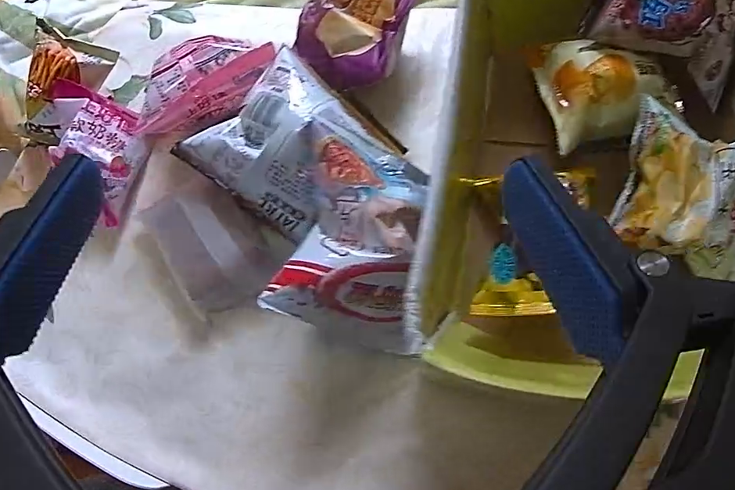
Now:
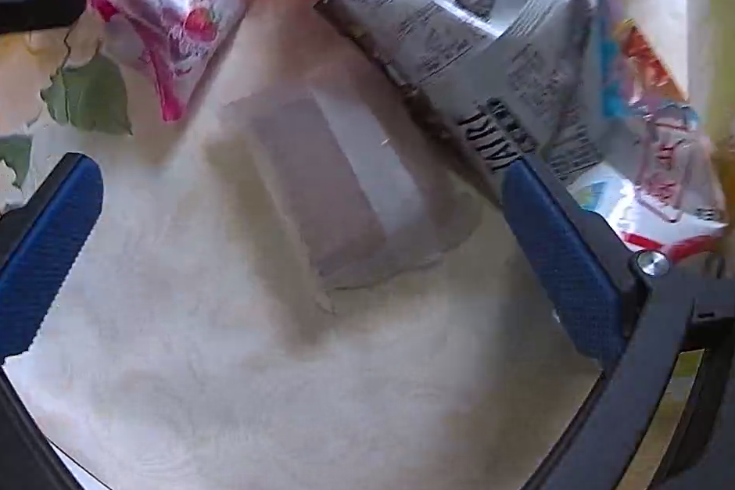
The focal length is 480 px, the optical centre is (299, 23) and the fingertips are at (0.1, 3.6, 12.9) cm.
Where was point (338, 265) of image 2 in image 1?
[205, 297]
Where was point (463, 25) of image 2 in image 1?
[240, 154]
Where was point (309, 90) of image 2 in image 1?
[177, 199]
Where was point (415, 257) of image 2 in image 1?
[249, 289]
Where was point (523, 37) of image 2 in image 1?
[271, 157]
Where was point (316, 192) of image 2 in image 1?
[185, 258]
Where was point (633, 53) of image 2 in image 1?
[324, 160]
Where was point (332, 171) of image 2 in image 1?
[192, 245]
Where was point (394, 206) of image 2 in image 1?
[227, 260]
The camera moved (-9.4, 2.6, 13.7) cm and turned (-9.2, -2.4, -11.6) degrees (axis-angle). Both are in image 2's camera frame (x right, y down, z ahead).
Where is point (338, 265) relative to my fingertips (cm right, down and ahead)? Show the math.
In image 1: (205, 297)
Lens distortion: too large to triangulate
Estimated depth ≈ 15.9 cm
Right of the camera ≈ 1.4 cm
Down from the camera ≈ 8.8 cm
From the fingertips = (right, down, depth) - fingertips = (1.4, 8.8, 15.9) - (0.1, 3.6, 12.9) = (1.3, 5.2, 3.0) cm
If I closed now, would that point be between the fingertips? no
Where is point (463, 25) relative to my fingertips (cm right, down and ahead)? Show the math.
In image 1: (240, 154)
Lens distortion: small
Without the rotation = (240, 154) rotated by (9.2, 2.4, 11.6) degrees = (245, 62)
Parallax in x = 245 - 463 = -218 px
Pixels from centre = 245 - 299 = -54 px
Depth = (focal length × move right - pixels from centre × move ahead) / parallax = (480 × (-9.4) - (-54) × 13.7) / (-218) = (-4512 - (-739.8)) / (-218) = -3772.2 / (-218) = 17.3 cm
Right of the camera ≈ 6.2 cm
Down from the camera ≈ 0.1 cm
From the fingertips = (right, down, depth) - fingertips = (6.2, 0.1, 17.3) - (0.1, 3.6, 12.9) = (6.1, -3.5, 4.4) cm
If I closed now, would that point be between the fingertips? no
